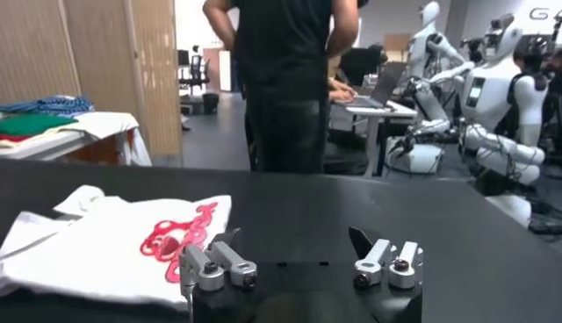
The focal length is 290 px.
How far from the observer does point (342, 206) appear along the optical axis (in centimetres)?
55.4

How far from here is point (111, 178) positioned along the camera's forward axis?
643 mm

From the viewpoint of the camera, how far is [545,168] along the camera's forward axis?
3012mm

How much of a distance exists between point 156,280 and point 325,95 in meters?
0.916

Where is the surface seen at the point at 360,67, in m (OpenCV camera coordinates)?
(0.971, -1.235, 3.600)

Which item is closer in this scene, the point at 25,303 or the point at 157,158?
the point at 25,303

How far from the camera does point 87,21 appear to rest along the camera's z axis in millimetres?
2022

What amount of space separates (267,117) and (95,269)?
0.854m

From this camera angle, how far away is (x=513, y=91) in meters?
1.444

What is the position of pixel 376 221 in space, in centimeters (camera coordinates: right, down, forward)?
(16.4, 9.8, 50.7)

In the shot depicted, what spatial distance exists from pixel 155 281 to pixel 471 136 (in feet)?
4.743

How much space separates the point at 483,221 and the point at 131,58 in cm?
230.4

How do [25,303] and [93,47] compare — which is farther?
[93,47]

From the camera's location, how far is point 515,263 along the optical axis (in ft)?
1.348

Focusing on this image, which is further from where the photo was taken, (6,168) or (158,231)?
(6,168)

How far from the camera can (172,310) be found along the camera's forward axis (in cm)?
32.4

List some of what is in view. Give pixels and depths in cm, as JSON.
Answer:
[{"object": "T-shirt", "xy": [105, 250], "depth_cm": 36.9}]

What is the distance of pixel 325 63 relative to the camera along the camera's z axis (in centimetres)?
106.1
